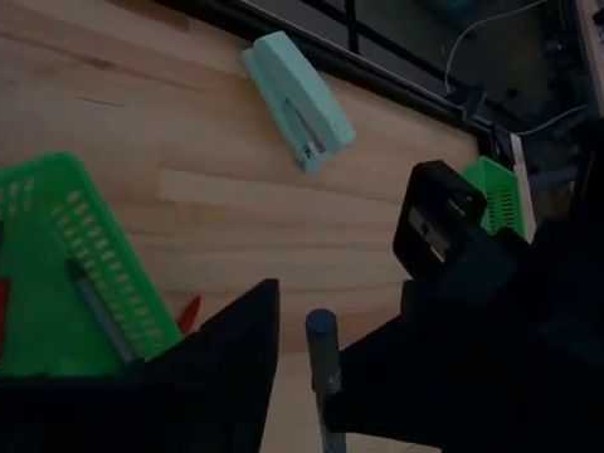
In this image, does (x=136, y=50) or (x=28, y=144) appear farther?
(x=136, y=50)

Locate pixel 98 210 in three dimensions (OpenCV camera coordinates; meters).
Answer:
(-0.102, -0.008, 0.206)

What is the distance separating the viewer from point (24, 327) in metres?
0.22

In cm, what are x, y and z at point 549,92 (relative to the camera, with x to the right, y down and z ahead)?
(211.7, -114.7, 343.3)

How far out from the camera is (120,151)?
0.28 metres

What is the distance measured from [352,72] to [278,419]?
1.148ft

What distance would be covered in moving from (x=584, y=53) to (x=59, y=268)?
2.27m

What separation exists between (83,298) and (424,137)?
1.472 ft

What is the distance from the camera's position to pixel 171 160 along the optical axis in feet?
0.98

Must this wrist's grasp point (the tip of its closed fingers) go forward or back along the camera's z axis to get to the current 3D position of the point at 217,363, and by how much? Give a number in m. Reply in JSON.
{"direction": "back", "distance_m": 0.048}

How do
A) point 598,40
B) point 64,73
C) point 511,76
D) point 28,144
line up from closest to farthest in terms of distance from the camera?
point 28,144, point 64,73, point 598,40, point 511,76

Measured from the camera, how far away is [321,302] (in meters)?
0.37

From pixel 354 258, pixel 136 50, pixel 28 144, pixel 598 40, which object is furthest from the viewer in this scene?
pixel 598 40

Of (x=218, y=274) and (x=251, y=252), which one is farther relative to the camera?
(x=251, y=252)

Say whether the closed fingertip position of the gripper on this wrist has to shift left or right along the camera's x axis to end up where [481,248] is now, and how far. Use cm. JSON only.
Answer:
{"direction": "right", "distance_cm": 5.2}

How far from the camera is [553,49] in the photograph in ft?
10.78

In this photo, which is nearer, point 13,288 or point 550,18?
point 13,288

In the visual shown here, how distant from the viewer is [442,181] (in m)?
0.18

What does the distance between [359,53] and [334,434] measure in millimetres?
2031

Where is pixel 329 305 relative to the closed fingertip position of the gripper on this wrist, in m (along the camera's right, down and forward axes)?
(0.013, 0.052, 0.263)

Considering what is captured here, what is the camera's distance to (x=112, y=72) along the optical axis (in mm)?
282

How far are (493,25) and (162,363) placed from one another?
11.972 ft

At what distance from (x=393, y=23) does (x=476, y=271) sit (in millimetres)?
2363

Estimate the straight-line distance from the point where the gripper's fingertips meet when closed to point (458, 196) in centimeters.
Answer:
9.6

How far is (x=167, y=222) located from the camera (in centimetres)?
28.7

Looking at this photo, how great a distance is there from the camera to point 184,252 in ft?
0.96

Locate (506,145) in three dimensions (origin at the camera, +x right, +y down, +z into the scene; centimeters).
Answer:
(33.9, -13.4, 66.8)
